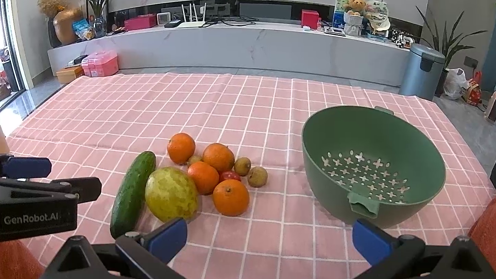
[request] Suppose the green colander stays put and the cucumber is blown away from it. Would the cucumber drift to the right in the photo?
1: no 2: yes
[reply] 1: no
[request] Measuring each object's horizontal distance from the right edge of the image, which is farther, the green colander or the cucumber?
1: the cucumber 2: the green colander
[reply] 1: the cucumber
